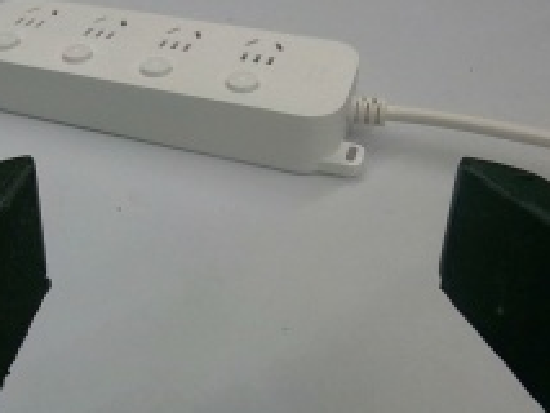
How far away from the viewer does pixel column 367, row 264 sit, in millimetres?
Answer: That's 218 millimetres.
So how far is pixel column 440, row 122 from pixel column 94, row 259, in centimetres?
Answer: Roughly 15.9 centimetres.
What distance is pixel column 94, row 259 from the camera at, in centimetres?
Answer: Looks like 21.2 centimetres.
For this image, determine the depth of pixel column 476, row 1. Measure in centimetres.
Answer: Estimated at 38.8 centimetres.
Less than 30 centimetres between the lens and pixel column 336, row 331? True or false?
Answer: True
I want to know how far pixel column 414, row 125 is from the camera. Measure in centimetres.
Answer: It's roughly 28.6 centimetres from the lens.
